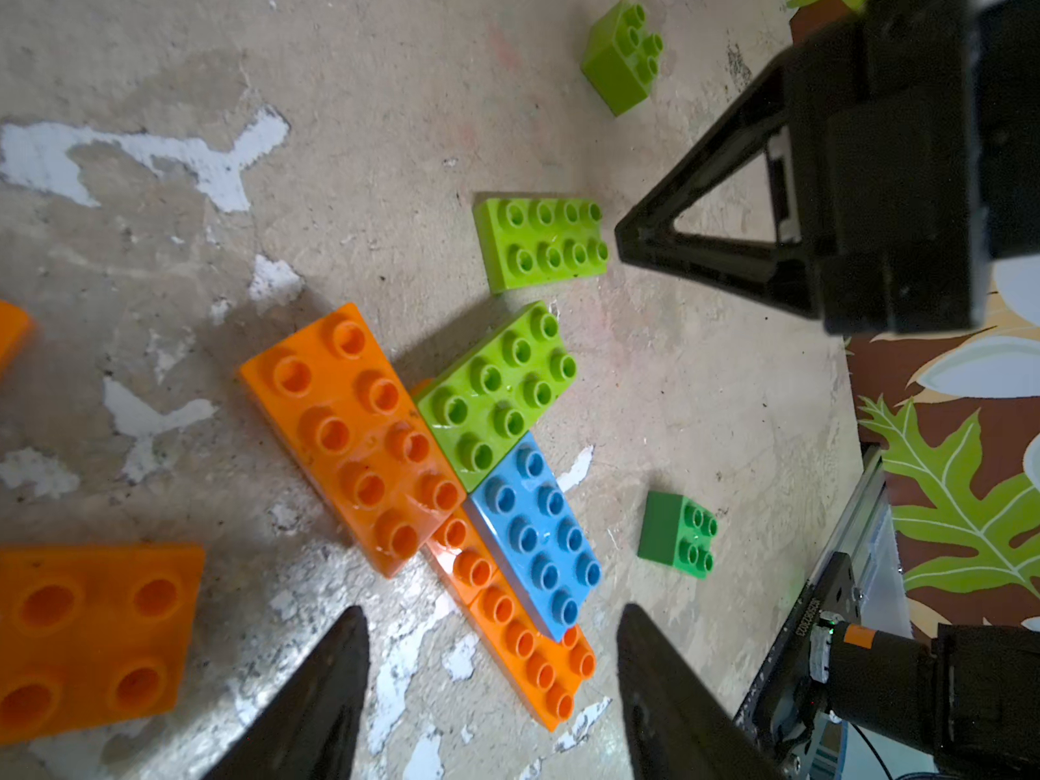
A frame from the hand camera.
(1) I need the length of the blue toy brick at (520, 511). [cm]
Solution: 6.2 cm or so.
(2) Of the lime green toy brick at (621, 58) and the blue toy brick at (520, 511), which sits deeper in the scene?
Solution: The lime green toy brick is further away.
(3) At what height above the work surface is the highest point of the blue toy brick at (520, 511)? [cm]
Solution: It reaches 2.2 cm.
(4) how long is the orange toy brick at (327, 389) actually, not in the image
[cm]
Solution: It's 6.2 cm long.
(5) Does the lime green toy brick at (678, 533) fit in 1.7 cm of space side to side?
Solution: no
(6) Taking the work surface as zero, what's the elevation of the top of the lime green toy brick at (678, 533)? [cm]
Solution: It reaches 2.4 cm.
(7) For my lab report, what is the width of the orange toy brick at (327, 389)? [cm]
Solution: Somewhere near 3.3 cm.
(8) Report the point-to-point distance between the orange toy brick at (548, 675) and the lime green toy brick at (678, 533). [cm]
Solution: About 8.8 cm.
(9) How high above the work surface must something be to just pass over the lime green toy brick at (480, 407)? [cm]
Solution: It reaches 2.2 cm.
